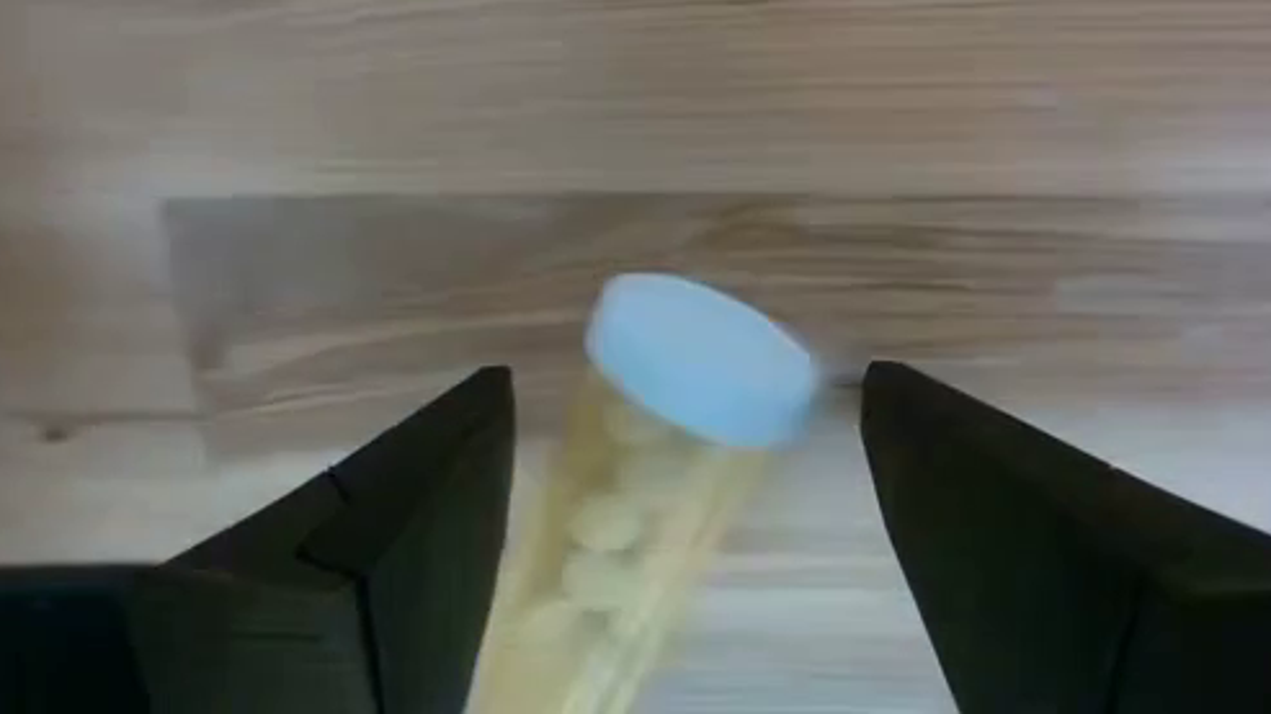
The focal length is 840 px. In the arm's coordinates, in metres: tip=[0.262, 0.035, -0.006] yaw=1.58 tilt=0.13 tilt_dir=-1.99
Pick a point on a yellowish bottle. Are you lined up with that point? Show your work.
Yellowish bottle: pixel (702, 380)
Going straight down, the gripper lands at: (689, 398)
Offset right in the image ≈ 0.002 m
Offset up in the image ≈ 0.003 m
Image right, in the arm's axes = (cos(yaw), sin(yaw)) = (cos(1.58), sin(1.58)) = (-0.009, 1.000)
Image up, in the arm's axes = (-sin(yaw), cos(yaw)) = (-1.000, -0.009)
Move = offset right × image right + offset up × image up = 0.002 × (-0.009, 1.000) + 0.003 × (-1.000, -0.009) = (-0.003, 0.002) m
Goal = tip + move = (0.262, 0.035) + (-0.003, 0.002) = (0.259, 0.037) m
Length of the move = √((-0.003)² + 0.002²) = 0.004 m
Lined up (within 0.02 m)? 0.004 < 0.02, so yes
